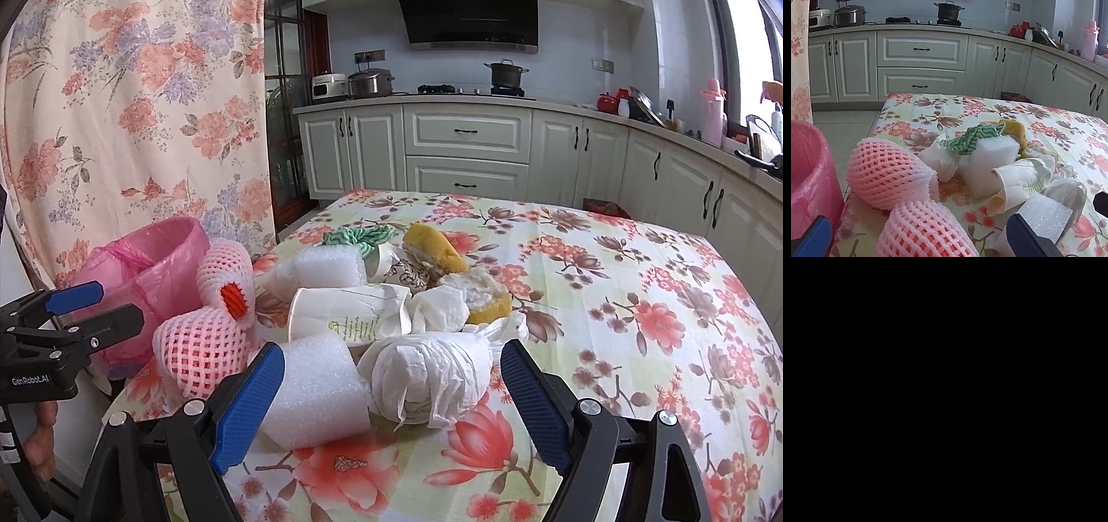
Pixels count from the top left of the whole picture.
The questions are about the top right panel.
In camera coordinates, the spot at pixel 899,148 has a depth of 0.242 metres.
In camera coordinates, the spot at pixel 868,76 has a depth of 1.702 metres.
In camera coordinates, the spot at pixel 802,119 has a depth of 0.561 metres.
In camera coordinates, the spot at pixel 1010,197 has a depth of 0.219 metres.
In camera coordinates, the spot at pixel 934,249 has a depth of 0.140 metres.
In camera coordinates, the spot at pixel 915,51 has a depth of 1.660 metres.
